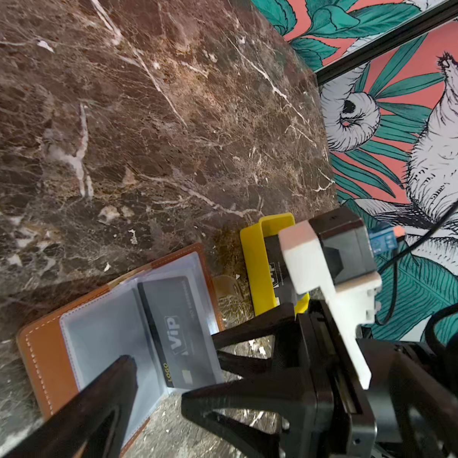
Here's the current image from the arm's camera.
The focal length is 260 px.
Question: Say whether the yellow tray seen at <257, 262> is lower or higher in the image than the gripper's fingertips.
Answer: Higher.

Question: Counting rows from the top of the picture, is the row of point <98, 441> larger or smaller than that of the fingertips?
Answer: Larger.

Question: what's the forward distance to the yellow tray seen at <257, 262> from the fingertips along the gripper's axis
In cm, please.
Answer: Around 19.8 cm.

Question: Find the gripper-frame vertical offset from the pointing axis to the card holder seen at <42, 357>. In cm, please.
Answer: Down by 4.4 cm.

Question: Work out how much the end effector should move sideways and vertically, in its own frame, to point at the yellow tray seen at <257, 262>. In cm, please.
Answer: Right by 0.1 cm, then down by 9.5 cm.

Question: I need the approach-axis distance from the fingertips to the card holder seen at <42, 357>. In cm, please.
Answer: Around 3.9 cm.

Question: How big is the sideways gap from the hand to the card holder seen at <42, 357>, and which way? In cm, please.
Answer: Left by 12.2 cm.

